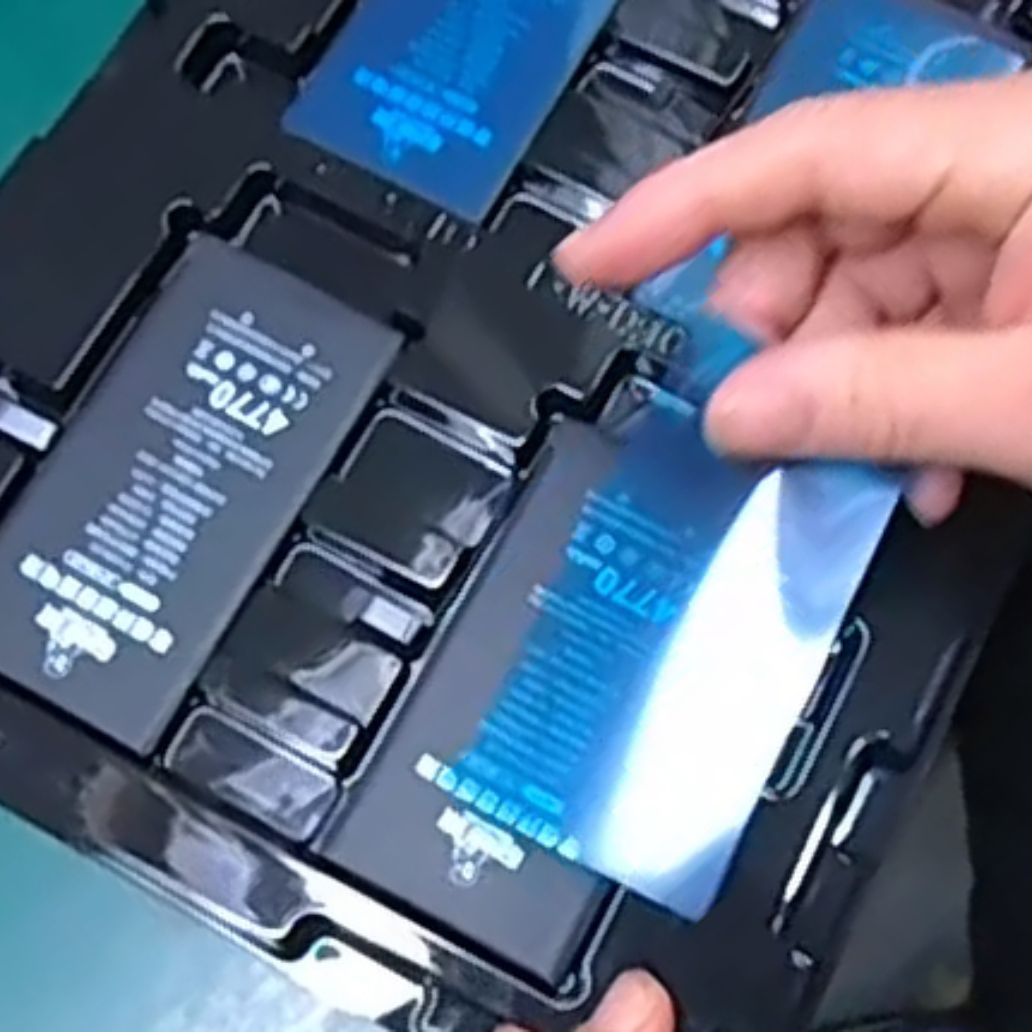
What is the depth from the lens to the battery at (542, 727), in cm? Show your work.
Edge pixels: (751, 465), (478, 944)
Physical size across the view: about 10.6 cm
Size in the image = sqrt((751 - 478)^2 + (944 - 465)^2) = 551 px
Focal length: about 1460 px
Distance = focal length * physical size / size in the image = 1460 * 10.6 / 551 = 28.1 cm
